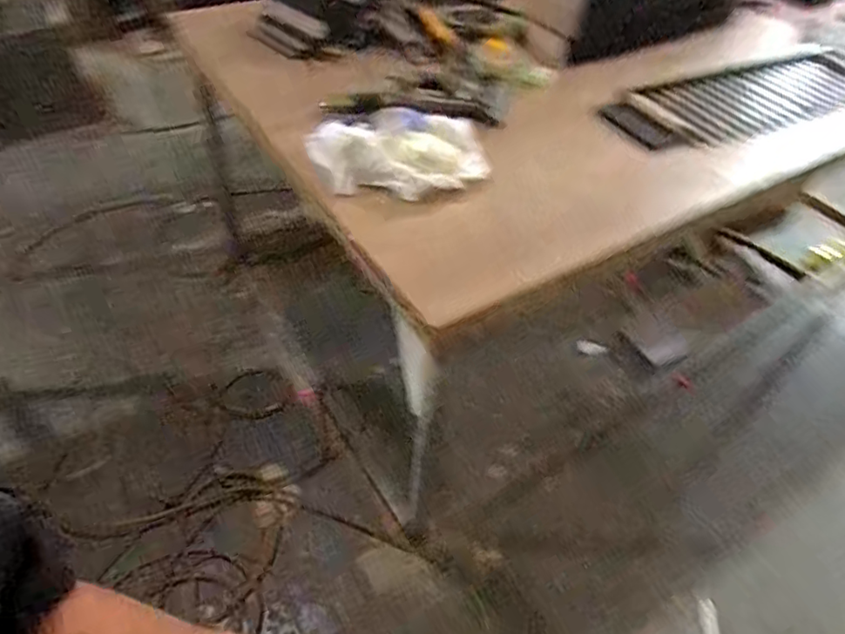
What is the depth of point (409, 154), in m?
1.034
